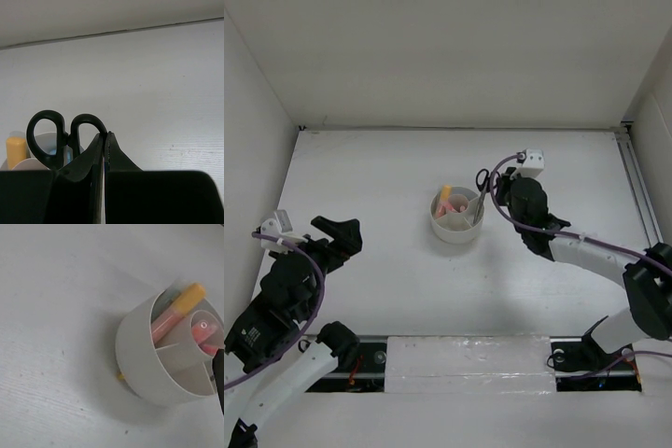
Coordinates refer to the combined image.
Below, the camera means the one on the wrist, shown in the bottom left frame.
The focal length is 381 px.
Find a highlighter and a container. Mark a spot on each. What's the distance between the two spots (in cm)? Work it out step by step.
Highlighter: pixel (190, 295), depth ~ 46.3 cm
Container: pixel (141, 359), depth ~ 45.6 cm
Gap across the image ~ 9.7 cm
Depth gap = 46.3 - 45.6 = 0.7 cm
Straight-line distance = sqrt(gap across the image**2 + depth gap**2) = sqrt(9.7**2 + 0.7**2) = 9.7 cm
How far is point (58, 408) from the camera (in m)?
0.444
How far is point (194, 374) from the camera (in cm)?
47.9
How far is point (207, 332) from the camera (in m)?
0.459
